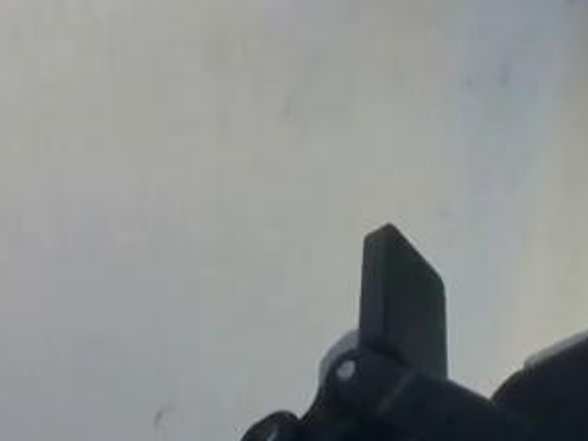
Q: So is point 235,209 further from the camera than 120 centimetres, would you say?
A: no
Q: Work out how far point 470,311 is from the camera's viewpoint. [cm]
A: It's about 59.3 centimetres away.
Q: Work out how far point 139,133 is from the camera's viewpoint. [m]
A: 0.567 metres, roughly.
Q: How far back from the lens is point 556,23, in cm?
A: 52.9 centimetres, roughly.
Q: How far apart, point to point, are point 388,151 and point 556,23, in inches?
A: Looks like 3.7 inches.
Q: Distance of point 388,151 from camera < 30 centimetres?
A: no
